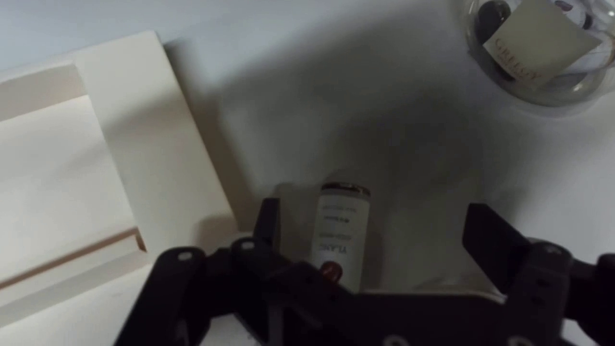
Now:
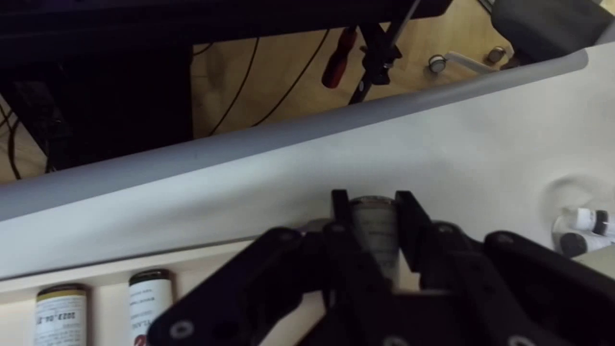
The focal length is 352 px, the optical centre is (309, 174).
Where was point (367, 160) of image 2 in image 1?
out of view
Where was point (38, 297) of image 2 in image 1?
out of view
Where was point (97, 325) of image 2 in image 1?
out of view
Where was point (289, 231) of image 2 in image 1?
on the gripper
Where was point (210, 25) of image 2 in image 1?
out of view
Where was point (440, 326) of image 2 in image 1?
on the gripper
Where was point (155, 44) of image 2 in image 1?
out of view
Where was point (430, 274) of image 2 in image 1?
on the gripper
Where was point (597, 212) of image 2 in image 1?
out of view
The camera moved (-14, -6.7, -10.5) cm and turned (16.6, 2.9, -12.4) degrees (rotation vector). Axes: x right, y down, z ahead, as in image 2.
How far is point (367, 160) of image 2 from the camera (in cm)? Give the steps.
In image 1: out of view, so can't triangulate
Estimated depth: about 33.2 cm
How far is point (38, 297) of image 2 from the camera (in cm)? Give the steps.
In image 1: out of view, so can't triangulate
Estimated depth: about 19.6 cm
